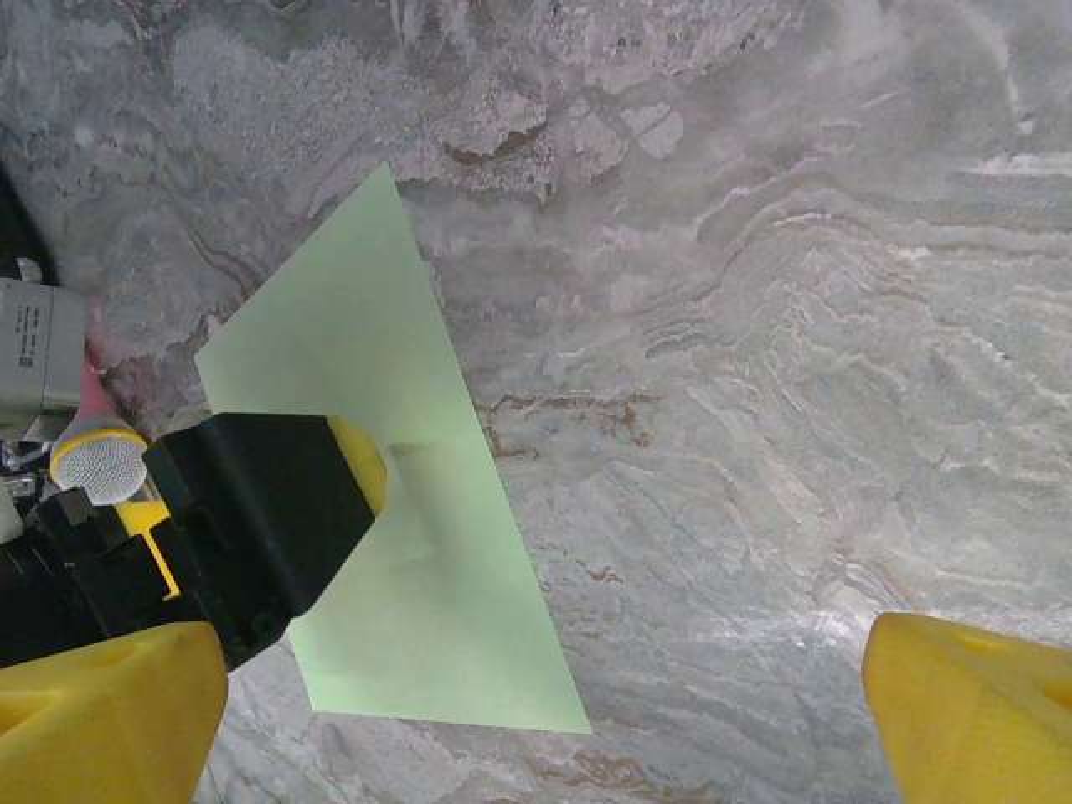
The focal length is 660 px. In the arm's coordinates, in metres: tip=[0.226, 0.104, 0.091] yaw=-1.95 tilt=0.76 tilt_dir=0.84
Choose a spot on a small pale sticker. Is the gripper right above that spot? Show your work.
Small pale sticker: pixel (32, 349)
Going straight down, the gripper lands at: (771, 500)
Error right in the picture ≈ -0.185 m
Error up in the picture ≈ 0.034 m
Picture right, in the arm's axes = (cos(yaw), sin(yaw)) = (cos(-1.95), sin(-1.95)) = (-0.370, -0.929)
Picture up, in the arm's axes = (-sin(yaw), cos(yaw)) = (0.929, -0.370)
Move = error right × picture right + error up × picture up = -0.185 × (-0.370, -0.929) + 0.034 × (0.929, -0.370) = (0.100, 0.159) m
Target = tip + move = (0.226, 0.104) + (0.100, 0.159) = (0.326, 0.263) m
Length of the move = √(0.100² + 0.159²) = 0.188 m
Lined up (within 0.02 m)? 0.188 ≥ 0.02, so no
